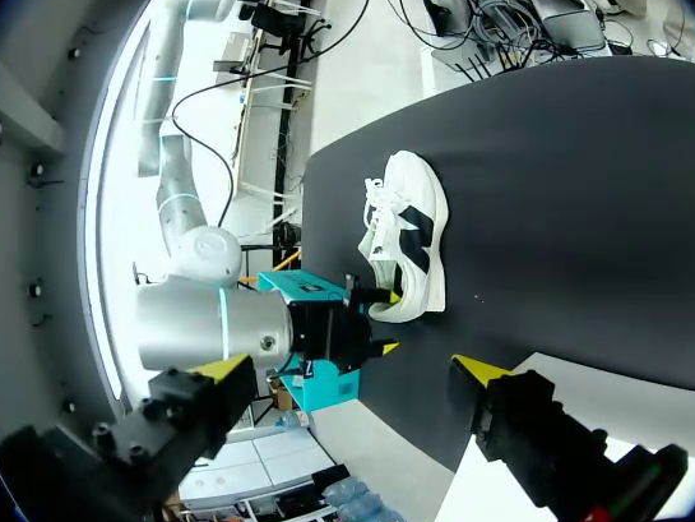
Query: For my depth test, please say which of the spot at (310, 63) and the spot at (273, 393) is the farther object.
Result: the spot at (273, 393)
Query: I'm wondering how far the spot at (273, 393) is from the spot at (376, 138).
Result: 3561 millimeters
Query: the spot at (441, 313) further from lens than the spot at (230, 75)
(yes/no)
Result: no
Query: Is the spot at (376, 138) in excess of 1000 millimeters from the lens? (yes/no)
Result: no
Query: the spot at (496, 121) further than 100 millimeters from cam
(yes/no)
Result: yes
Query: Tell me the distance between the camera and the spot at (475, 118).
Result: 346 millimeters
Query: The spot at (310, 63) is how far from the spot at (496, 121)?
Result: 3386 millimeters
